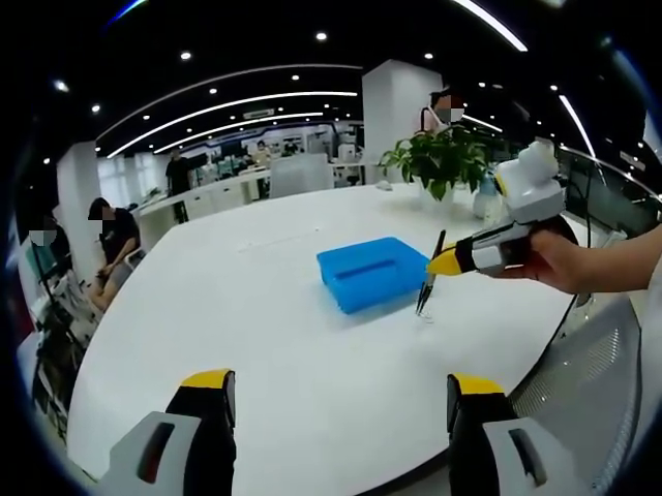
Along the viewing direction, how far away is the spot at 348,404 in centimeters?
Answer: 20.7 cm
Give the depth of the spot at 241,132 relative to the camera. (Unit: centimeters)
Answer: 398.7 cm
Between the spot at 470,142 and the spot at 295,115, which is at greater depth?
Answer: the spot at 295,115
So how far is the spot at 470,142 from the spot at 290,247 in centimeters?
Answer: 68.5 cm
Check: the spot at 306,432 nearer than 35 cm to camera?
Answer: yes
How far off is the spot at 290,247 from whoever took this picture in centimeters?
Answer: 55.1 cm
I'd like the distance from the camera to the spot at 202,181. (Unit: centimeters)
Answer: 390.8 cm
